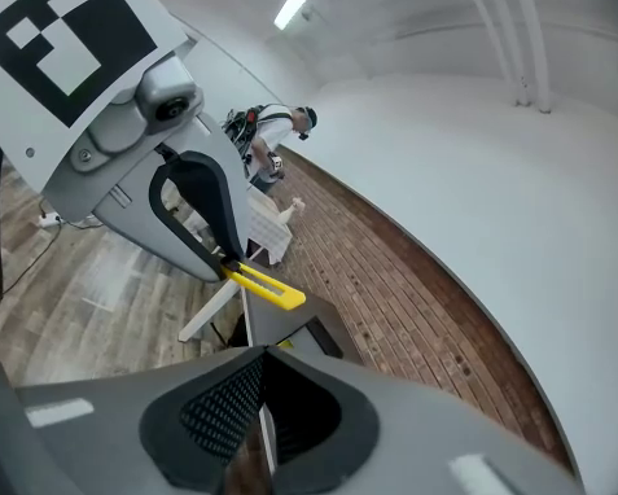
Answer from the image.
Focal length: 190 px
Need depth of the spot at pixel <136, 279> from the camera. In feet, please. Roughly 3.2 feet from the viewpoint.
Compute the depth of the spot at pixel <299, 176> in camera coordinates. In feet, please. 8.5 feet from the camera.
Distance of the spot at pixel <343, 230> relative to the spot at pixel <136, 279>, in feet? Around 5.3 feet, point to point.
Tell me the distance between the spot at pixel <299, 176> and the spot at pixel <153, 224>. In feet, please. approx 8.8 feet
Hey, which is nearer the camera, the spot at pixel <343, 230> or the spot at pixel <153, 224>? The spot at pixel <153, 224> is in front.
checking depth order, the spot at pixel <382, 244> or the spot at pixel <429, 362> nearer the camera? Looks like the spot at pixel <429, 362>.
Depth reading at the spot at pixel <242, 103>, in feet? Depth: 10.1 feet.
